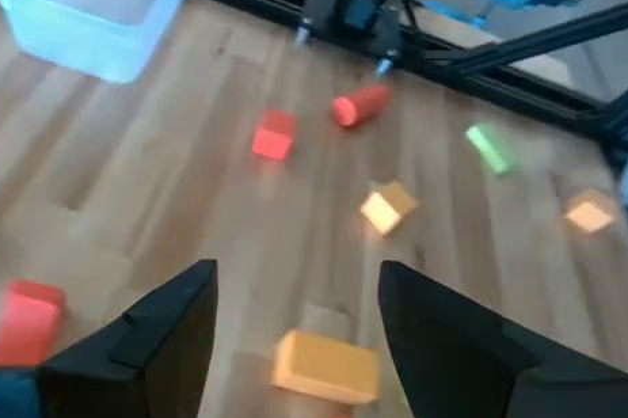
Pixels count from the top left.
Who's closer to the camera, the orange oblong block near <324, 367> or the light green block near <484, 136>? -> The orange oblong block
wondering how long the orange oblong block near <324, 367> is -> 6.6 cm
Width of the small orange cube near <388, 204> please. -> 3.9 cm
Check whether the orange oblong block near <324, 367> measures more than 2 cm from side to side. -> Yes
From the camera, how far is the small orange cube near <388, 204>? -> 37.0 cm
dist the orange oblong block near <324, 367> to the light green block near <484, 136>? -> 34.8 cm
